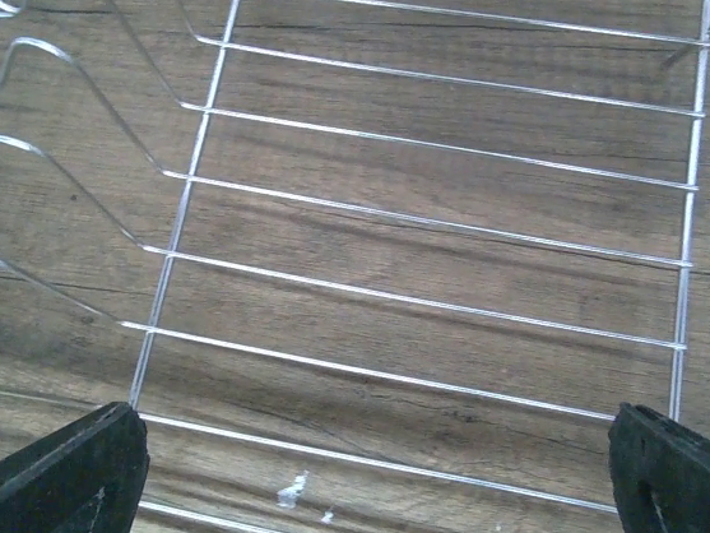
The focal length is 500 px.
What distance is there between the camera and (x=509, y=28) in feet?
0.744

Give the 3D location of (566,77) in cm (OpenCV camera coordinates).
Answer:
(9.7, -8.6, 22.1)

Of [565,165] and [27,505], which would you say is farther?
[565,165]

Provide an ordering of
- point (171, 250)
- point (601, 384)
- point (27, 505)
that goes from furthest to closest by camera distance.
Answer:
point (171, 250) → point (601, 384) → point (27, 505)

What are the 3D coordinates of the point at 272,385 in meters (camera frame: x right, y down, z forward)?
(-0.035, 0.050, 0.211)

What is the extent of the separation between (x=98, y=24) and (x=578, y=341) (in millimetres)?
270

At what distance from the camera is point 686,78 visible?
8.50 inches

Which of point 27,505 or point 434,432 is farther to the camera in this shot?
point 434,432

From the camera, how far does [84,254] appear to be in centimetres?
22.8

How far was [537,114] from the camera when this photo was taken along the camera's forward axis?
0.219 m

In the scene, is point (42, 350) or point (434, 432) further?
point (42, 350)

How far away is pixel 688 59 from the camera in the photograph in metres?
0.217

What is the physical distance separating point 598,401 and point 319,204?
0.468ft

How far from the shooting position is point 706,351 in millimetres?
197

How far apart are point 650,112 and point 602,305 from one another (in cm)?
9.0

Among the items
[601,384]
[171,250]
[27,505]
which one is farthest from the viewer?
[171,250]

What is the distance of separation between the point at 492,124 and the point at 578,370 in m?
0.112

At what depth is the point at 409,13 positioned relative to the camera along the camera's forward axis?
0.764ft

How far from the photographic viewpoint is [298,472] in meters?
0.205

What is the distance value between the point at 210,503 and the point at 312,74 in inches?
7.59

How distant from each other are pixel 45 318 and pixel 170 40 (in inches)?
5.62

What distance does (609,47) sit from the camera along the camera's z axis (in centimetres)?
22.1

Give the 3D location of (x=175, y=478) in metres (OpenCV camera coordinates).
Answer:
(-0.074, 0.088, 0.209)
